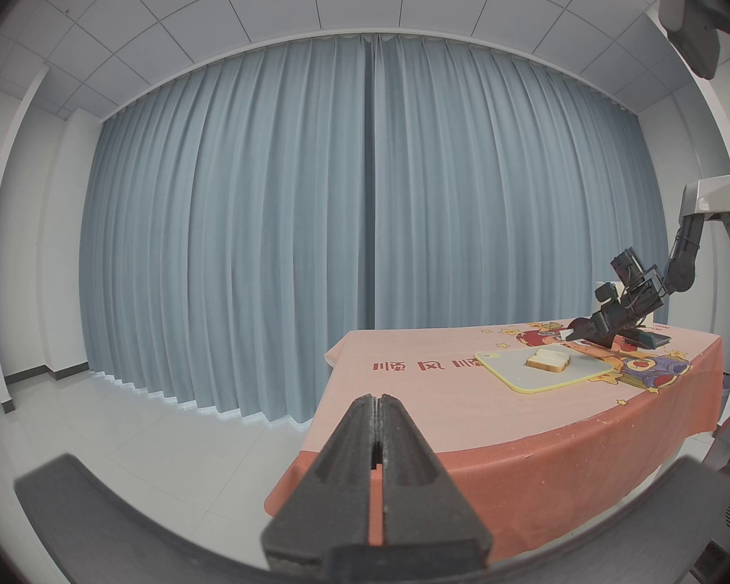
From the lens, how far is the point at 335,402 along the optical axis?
12.46 inches

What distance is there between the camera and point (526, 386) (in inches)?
11.88

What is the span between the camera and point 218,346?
50.86 inches

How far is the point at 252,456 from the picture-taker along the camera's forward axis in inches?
38.95

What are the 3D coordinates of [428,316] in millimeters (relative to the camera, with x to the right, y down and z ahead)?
(364, 142, 1270)

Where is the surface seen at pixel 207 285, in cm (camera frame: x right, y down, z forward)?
(-101.1, -3.2, 126.8)

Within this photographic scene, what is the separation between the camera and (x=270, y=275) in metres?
1.28

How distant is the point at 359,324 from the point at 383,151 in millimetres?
1011

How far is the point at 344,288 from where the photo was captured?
123.9cm

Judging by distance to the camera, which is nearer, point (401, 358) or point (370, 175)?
point (401, 358)

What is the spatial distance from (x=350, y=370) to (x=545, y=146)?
6.222 ft

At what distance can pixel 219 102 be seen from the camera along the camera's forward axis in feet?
3.90

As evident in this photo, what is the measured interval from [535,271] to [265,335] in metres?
1.71

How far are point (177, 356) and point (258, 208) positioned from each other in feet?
3.96

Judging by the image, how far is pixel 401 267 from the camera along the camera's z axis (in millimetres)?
1238

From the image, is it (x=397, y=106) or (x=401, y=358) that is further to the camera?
(x=397, y=106)

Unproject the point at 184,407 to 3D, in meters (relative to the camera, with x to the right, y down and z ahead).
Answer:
(-1.333, 0.868, 1.284)

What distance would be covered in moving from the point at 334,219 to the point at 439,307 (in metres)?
0.78

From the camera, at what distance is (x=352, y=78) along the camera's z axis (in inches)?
45.38

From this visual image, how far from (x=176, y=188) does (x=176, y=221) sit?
0.25 metres

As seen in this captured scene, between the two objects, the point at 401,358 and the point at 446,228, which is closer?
the point at 401,358
